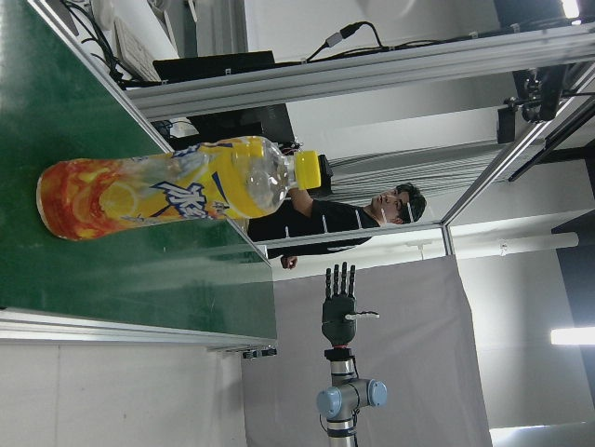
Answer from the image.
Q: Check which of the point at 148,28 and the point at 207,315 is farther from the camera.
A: point at 148,28
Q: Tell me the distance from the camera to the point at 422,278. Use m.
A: 1.77
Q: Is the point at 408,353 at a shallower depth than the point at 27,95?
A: no
